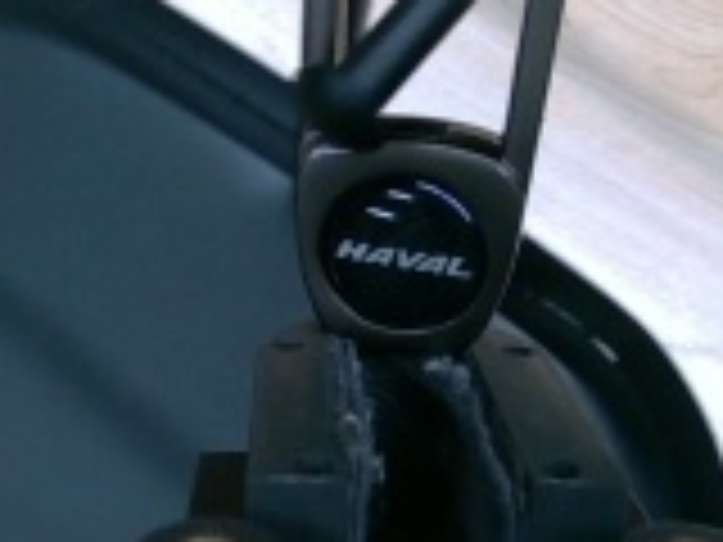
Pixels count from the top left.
The black round key fob near (399,246) has a depth from the camera of 100 millimeters.
Going straight from the spot at (2,232) to the black round key fob near (399,246) covers 190 millimeters.
For the spot at (598,471) versus the spot at (616,101), the deeper object is the spot at (616,101).
